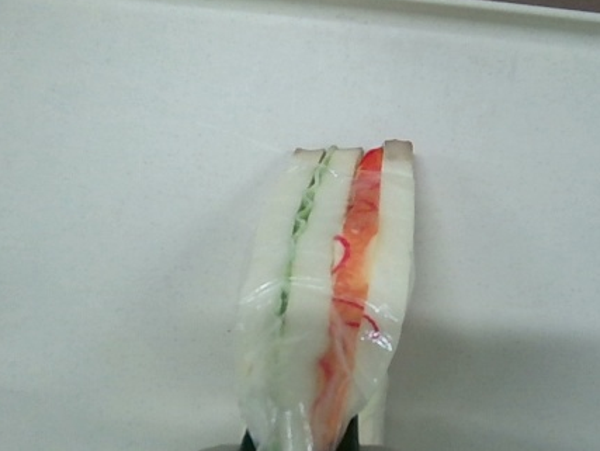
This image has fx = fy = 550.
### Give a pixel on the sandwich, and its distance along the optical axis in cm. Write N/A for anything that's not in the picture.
[329, 284], 14 cm

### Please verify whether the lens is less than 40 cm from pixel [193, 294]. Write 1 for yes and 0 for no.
1

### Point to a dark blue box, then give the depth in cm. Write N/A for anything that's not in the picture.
N/A

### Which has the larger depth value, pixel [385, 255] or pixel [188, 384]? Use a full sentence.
In this photo, of pixel [385, 255] and pixel [188, 384], the more distant one is pixel [188, 384].

